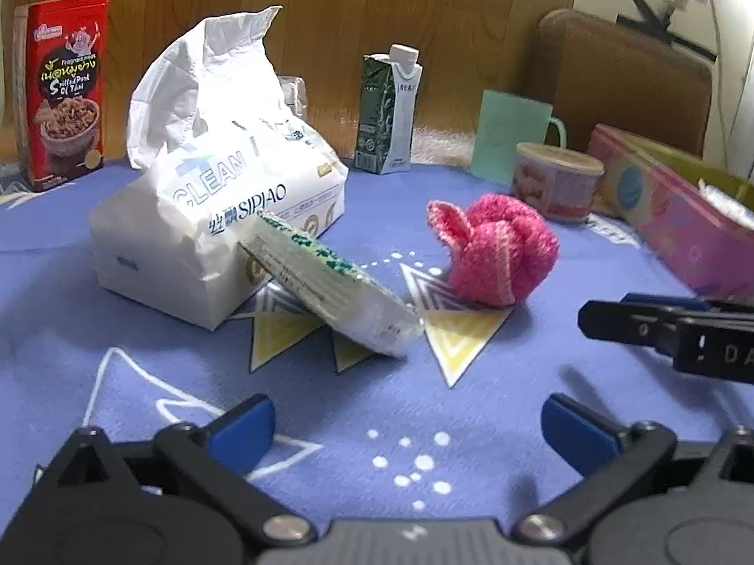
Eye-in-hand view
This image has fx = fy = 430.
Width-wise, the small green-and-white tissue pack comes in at 0.9 inches.
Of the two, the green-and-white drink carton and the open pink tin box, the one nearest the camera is the open pink tin box.
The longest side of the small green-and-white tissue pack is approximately 3.4 inches.
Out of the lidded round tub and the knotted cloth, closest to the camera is the knotted cloth.
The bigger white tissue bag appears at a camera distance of 6.9 inches.
